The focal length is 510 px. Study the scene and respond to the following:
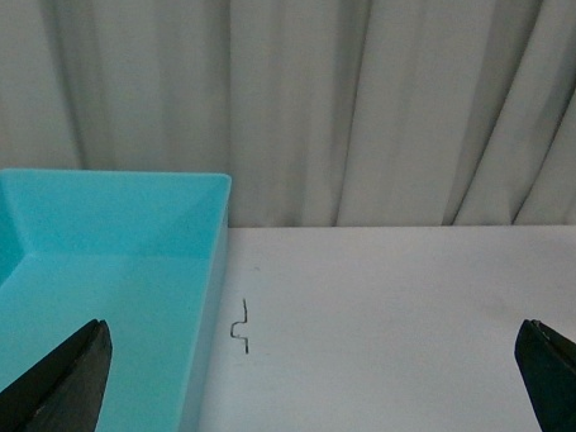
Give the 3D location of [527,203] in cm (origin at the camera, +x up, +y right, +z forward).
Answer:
(1.6, 29.5, 63.9)

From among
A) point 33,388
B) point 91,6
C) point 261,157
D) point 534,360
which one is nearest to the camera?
point 33,388

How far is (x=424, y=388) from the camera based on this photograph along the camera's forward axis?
16.76 inches

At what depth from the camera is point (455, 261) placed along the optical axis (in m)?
0.581

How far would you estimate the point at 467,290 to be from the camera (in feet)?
1.767

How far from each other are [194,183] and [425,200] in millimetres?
283

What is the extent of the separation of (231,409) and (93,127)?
320mm

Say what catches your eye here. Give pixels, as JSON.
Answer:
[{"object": "teal bin", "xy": [108, 218]}]

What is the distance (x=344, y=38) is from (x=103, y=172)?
27.4 centimetres

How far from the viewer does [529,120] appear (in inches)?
22.30

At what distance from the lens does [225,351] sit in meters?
0.445

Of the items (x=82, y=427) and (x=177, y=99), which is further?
(x=177, y=99)

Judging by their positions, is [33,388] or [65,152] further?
[65,152]

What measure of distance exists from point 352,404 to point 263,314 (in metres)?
0.124

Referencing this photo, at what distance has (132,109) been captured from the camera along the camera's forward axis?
1.680 ft

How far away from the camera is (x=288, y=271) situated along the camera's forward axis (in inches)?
21.58

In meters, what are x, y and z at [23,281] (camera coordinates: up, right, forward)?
(-0.068, -0.272, 0.503)

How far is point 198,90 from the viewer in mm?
514
